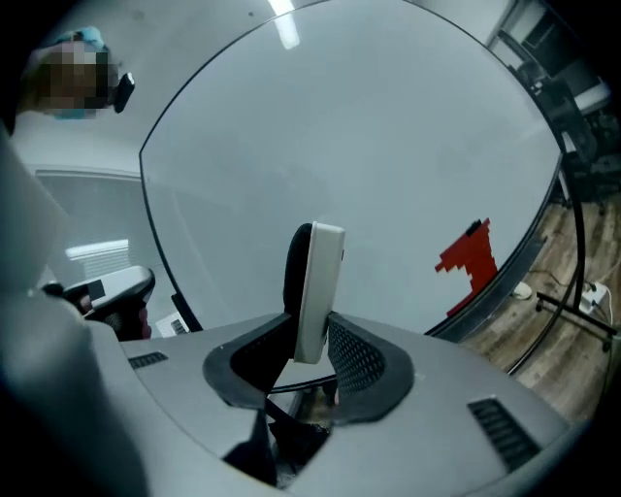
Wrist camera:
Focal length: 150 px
distance from camera to the large glossy whiteboard at pixel (388, 146): 5.9 inches
range the surface at (341, 356) to the large glossy whiteboard at pixel (388, 146): 8.9 inches
distance from camera to the surface at (341, 356): 3.4 inches
